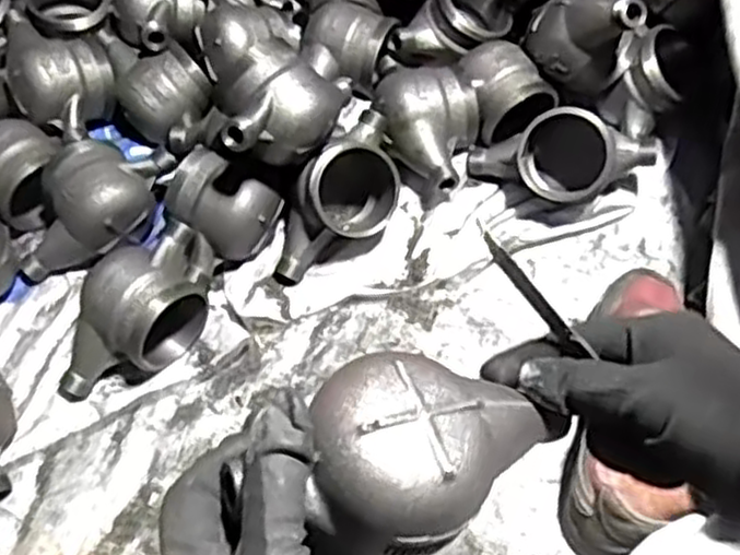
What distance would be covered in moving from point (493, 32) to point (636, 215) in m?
0.219

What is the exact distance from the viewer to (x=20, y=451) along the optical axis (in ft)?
2.179

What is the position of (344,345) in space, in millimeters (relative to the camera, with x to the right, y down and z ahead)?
(-22, 59, 712)

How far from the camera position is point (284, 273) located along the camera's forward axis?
725mm

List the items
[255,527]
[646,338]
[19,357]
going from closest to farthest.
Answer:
[255,527]
[646,338]
[19,357]

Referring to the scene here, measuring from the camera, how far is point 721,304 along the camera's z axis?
651mm

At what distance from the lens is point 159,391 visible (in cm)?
67.9

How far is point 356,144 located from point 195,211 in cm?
14.8

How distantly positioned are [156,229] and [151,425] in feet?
0.597

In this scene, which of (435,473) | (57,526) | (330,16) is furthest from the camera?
(330,16)

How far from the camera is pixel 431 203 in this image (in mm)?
753

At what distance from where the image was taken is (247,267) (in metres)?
0.729

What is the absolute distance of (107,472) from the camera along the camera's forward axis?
65.2cm

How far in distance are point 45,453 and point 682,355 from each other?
0.515 m

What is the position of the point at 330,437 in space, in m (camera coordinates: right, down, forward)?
(-0.015, 0.063, 0.325)

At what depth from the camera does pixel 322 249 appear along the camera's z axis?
733mm

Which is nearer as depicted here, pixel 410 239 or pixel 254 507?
pixel 254 507

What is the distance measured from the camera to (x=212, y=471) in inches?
12.99

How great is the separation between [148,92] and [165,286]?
221mm

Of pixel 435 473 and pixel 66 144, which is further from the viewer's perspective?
pixel 66 144

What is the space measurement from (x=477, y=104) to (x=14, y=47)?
0.439 metres

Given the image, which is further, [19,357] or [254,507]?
[19,357]

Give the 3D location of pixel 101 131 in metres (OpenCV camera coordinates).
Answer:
(-0.268, -0.145, 0.824)
